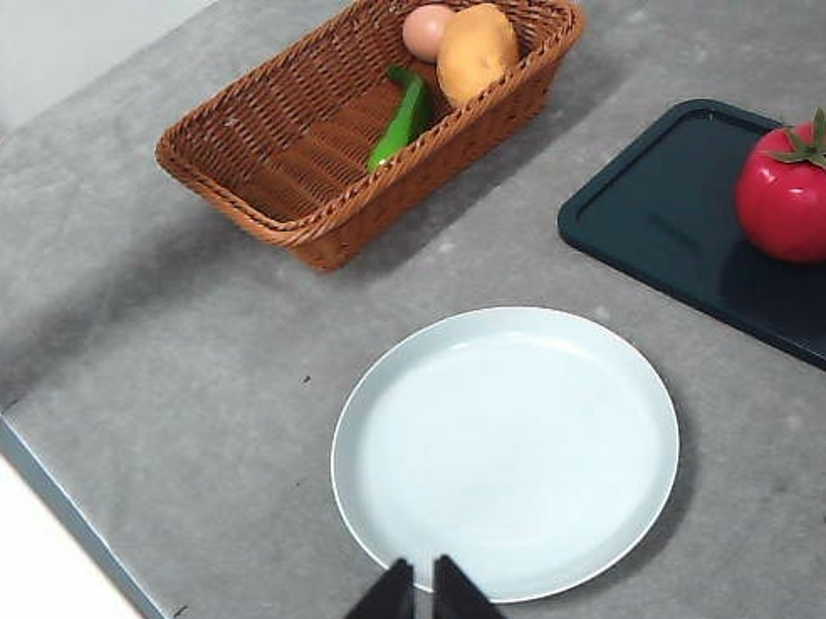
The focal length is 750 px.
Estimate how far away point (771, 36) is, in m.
0.579
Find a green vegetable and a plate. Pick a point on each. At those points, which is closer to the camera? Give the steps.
Green vegetable: at (403, 116), depth ≈ 54.5 cm
Plate: at (375, 505), depth ≈ 40.9 cm
Comparison: 40.9 < 54.5
Closer: plate
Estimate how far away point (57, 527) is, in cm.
45.2
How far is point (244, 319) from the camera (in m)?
0.522
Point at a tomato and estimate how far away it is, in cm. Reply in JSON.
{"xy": [813, 187], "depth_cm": 39.8}
